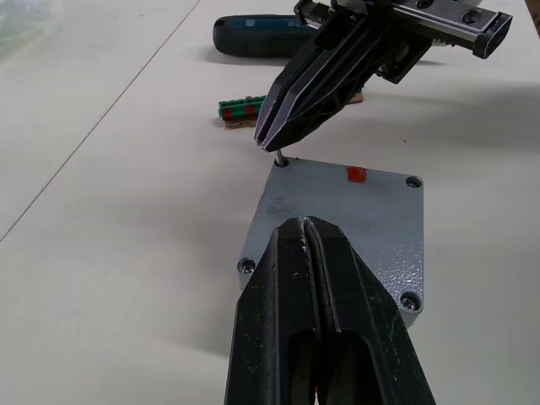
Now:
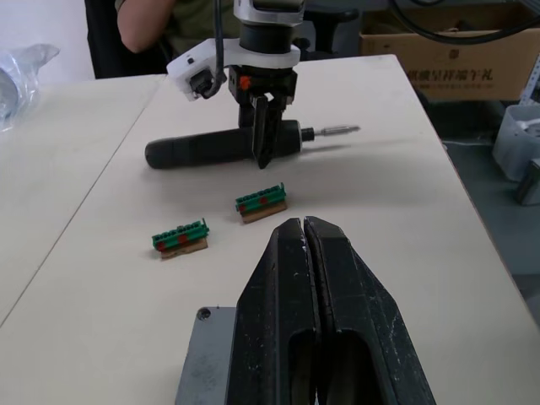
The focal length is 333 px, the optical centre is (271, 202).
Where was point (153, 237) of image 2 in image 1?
[220, 103]
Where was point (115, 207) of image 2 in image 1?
[179, 75]
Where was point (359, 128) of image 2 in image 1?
hidden
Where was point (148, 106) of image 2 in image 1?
out of view
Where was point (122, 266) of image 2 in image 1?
[185, 129]
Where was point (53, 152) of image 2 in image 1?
[116, 15]
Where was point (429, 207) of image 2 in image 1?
[525, 124]
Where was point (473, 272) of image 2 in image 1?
out of view
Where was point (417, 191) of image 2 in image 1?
[513, 105]
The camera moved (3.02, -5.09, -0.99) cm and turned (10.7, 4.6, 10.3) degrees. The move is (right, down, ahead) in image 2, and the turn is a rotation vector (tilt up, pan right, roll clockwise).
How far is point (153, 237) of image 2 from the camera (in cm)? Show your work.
Match in image 1: (220, 103)
Lens distortion: small
Corrected for the turn = (220, 103) rotated by (-10.7, -4.6, -10.3) degrees = (183, 179)
Shift in y = 179 - 237 = -58 px
Pixels from centre = 179 - 202 = -23 px
Depth = (focal length * move down - pixels from centre * move ahead) / shift = (333 * (-5.09) - (-23) * (-0.99)) / (-58) = (-1694.97 - 22.77) / (-58) = -1717.74 / (-58) = 29.6 cm
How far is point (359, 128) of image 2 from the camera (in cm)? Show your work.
Match in image 1: hidden, so can't triangulate
Depth ~ 40.6 cm
